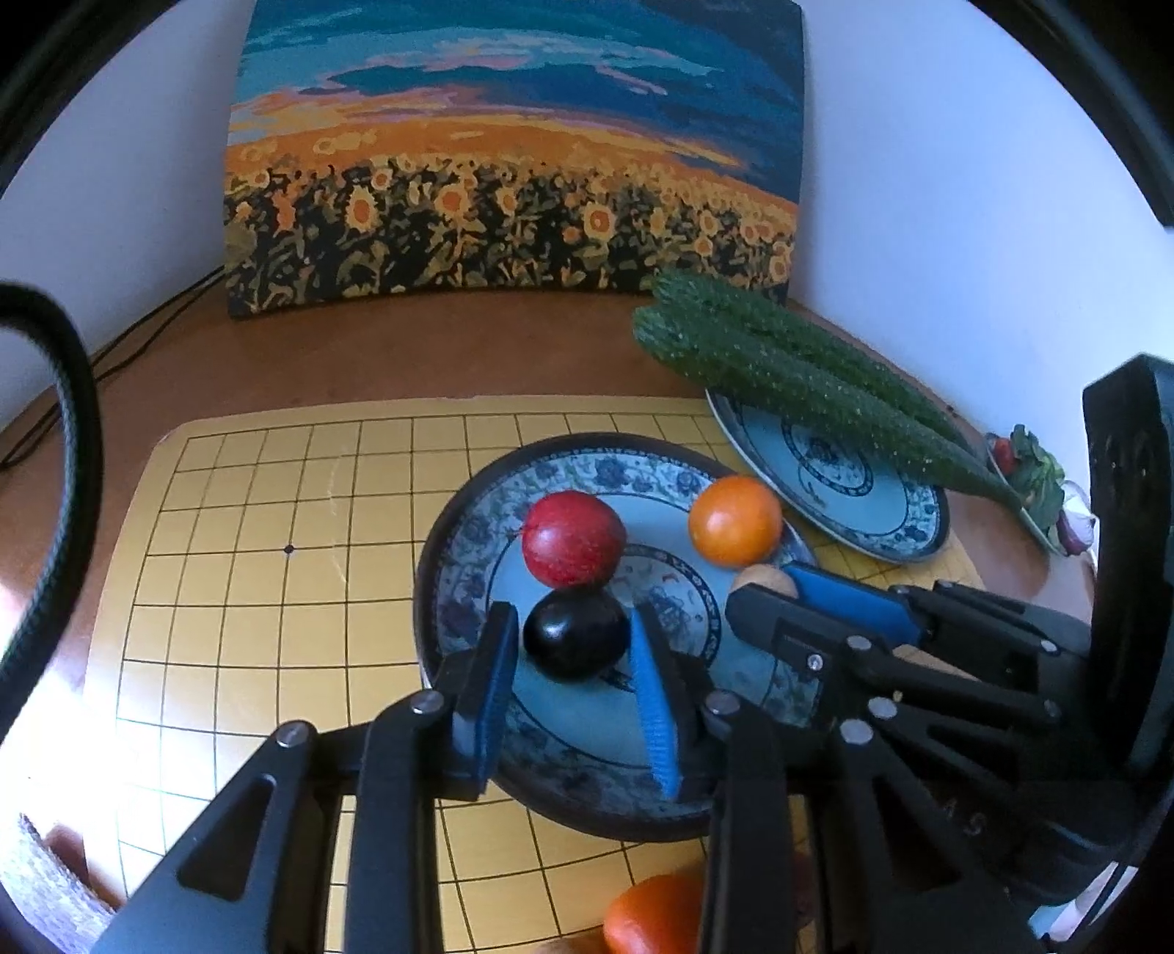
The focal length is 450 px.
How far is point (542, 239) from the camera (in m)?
0.290
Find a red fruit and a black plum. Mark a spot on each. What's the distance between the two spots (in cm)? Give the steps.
Red fruit: at (574, 539), depth ≈ 12.8 cm
Black plum: at (576, 635), depth ≈ 11.5 cm
Difference in the image plane ≈ 2.5 cm
Depth difference = 12.8 - 11.5 = 1.3 cm
Straight-line distance = sqrt(difference in the image plane^2 + depth difference^2) = sqrt(2.5^2 + 1.3^2) = 2.8 cm
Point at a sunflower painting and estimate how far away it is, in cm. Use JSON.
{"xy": [513, 161], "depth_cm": 25.0}
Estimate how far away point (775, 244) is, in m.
0.354
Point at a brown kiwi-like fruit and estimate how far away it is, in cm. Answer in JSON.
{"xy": [763, 580], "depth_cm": 13.5}
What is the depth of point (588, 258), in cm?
31.0
